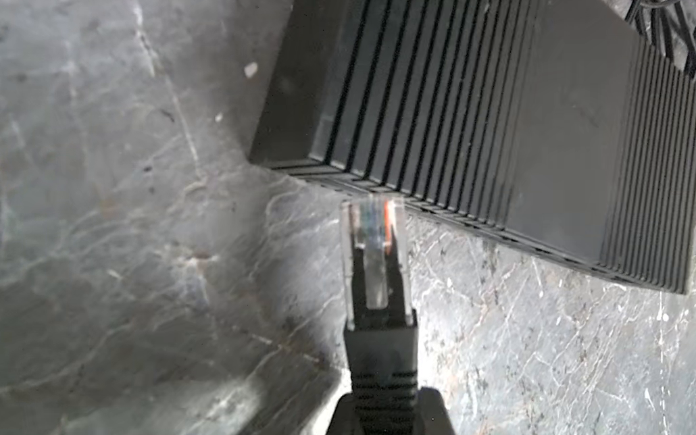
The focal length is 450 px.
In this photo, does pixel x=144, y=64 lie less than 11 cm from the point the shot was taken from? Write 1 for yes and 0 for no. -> 1
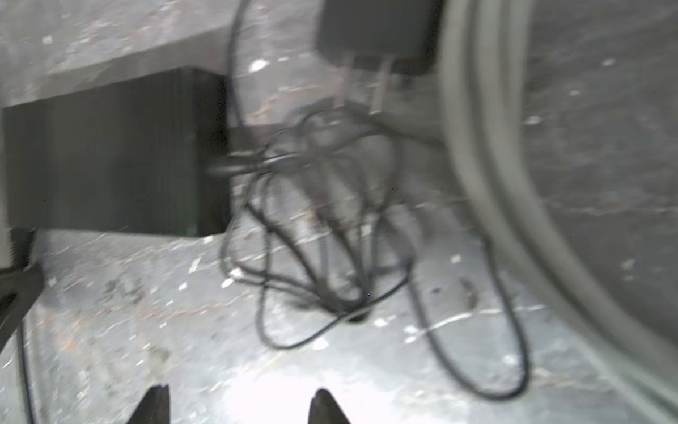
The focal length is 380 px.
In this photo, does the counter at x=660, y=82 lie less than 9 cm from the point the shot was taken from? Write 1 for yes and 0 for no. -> 0
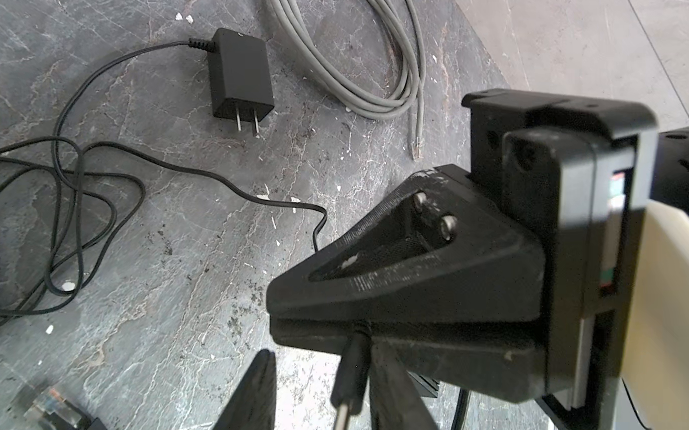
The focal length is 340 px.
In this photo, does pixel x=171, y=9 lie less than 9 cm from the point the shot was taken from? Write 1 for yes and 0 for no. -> 0
